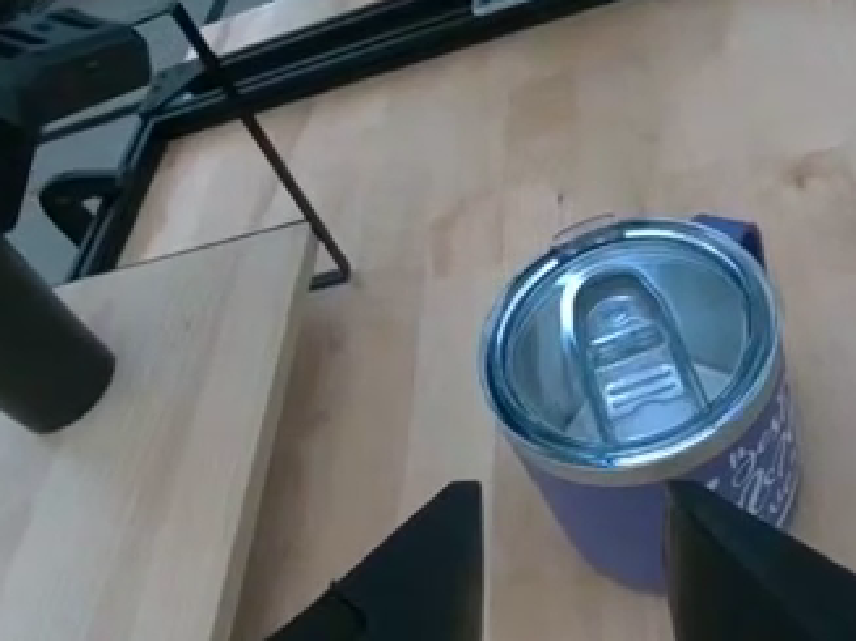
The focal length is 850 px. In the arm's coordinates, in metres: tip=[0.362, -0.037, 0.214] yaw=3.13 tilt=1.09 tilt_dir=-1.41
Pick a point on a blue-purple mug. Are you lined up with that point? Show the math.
Blue-purple mug: pixel (637, 396)
Where the gripper would land if it went straight down: below the image
Gap right in the image ~ -0.002 m
Gap up in the image ~ 0.113 m
Image right, in the arm's axes = (cos(yaw), sin(yaw)) = (cos(3.13), sin(3.13)) = (-1.000, 0.012)
Image up, in the arm's axes = (-sin(yaw), cos(yaw)) = (-0.012, -1.000)
Move = gap right * image right + gap up * image up = -0.002 * (-1.000, 0.012) + 0.113 * (-0.012, -1.000) = (0.001, -0.113) m
New position = tip + move = (0.362, -0.037) + (0.001, -0.113) = (0.363, -0.150) m
Length of the move = sqrt(0.001**2 + (-0.113)**2) = 0.113 m
Lined up (within 0.02 m)? 0.113 >= 0.02, so no
